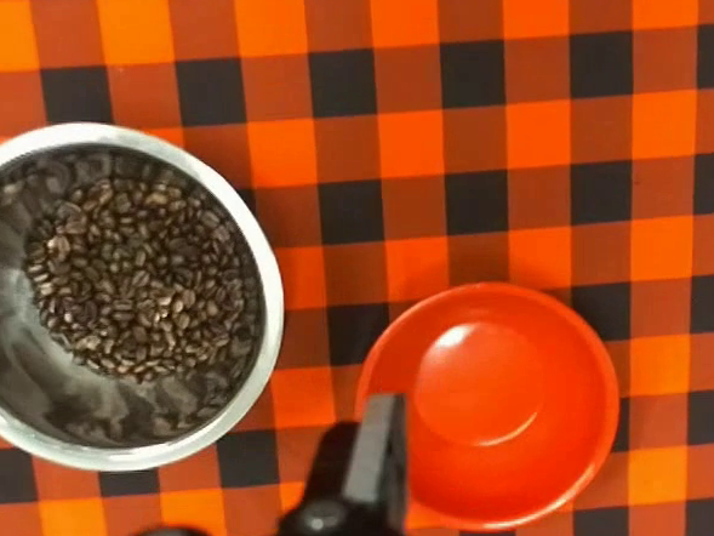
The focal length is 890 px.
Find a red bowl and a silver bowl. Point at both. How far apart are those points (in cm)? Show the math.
Red bowl: at (492, 357), depth: about 59.0 cm
Silver bowl: at (104, 423), depth: about 54.9 cm
Offset across the image: about 24.3 cm
Depth offset = 59.0 - 54.9 = 4.1 cm
Total distance = sqrt(offset across the image^2 + depth offset^2) = sqrt(24.3^2 + 4.1^2) = 24.6 cm
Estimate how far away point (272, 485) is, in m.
0.606
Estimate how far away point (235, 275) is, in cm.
54.4
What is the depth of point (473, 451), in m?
0.606
